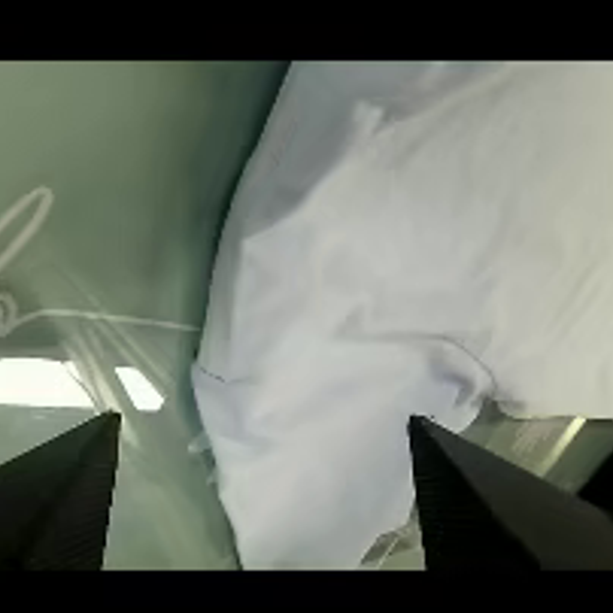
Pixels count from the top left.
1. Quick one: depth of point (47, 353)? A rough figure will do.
Somewhere near 17 centimeters.
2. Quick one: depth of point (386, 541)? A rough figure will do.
Somewhere near 41 centimeters.
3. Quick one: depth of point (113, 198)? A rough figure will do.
Somewhere near 16 centimeters.
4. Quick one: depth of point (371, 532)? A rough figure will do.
Somewhere near 39 centimeters.
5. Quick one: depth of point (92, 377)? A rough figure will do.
Somewhere near 19 centimeters.
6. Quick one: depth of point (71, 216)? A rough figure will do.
Somewhere near 16 centimeters.
